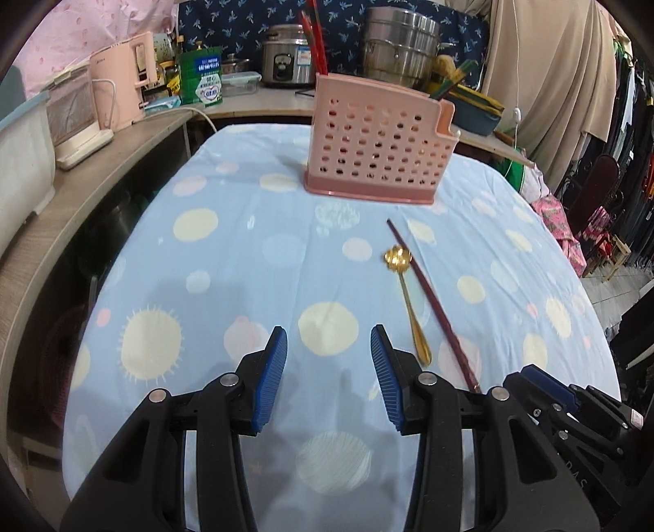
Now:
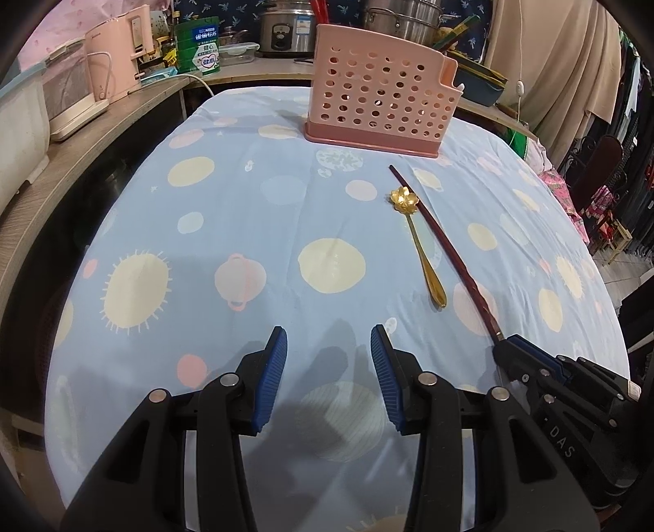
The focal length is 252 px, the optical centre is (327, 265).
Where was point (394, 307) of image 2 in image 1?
hidden
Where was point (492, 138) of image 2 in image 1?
[488, 172]
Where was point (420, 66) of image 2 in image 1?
[417, 117]
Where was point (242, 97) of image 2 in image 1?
[243, 137]
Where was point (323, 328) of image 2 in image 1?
[319, 387]
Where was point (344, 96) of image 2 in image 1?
[343, 149]
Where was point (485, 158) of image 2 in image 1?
[480, 199]
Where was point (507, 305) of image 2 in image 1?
[491, 355]
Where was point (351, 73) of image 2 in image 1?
[349, 126]
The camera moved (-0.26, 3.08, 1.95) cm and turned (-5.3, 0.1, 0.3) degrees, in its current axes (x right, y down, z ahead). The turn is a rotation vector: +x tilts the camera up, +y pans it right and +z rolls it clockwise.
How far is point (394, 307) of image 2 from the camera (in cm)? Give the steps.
In image 1: hidden, so can't triangulate
Estimated depth ≈ 15.9 cm
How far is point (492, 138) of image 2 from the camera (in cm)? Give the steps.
In image 1: (488, 172)
Lens distortion: too large to triangulate
Estimated depth ≈ 43.9 cm
